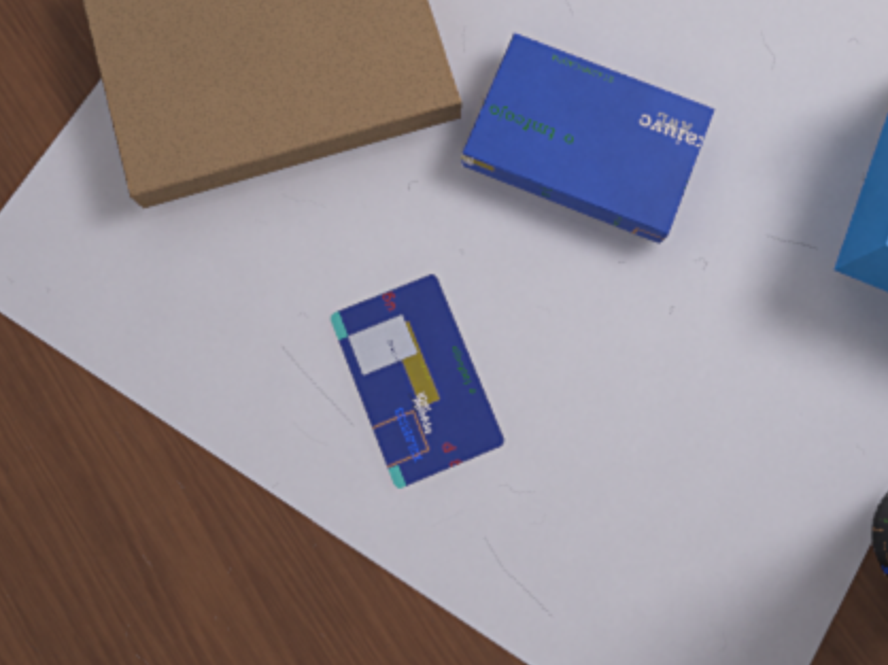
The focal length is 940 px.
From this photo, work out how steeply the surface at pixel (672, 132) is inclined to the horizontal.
Around 0°.
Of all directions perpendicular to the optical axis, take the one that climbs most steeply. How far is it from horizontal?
Around 8°.
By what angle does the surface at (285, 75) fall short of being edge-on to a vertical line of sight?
Around 90°.
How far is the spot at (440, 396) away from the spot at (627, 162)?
Around 0.138 m.
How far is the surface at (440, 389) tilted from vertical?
Around 90°.
